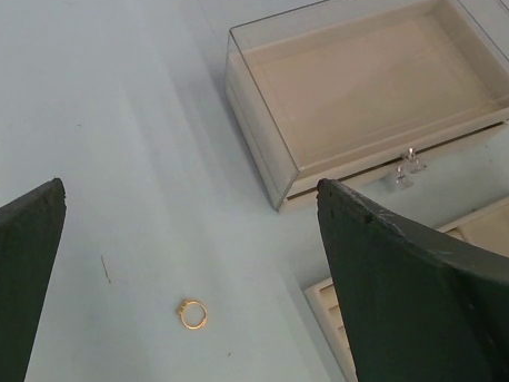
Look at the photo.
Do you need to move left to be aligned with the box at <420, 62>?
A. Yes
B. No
B. No
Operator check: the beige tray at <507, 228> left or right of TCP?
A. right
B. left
A. right
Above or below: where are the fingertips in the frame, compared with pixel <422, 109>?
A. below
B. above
A. below
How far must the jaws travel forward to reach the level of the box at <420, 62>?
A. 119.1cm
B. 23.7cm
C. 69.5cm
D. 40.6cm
B. 23.7cm
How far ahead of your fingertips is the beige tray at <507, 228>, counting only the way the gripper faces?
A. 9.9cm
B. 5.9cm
A. 9.9cm
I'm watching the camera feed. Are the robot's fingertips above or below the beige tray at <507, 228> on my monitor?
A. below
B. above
B. above
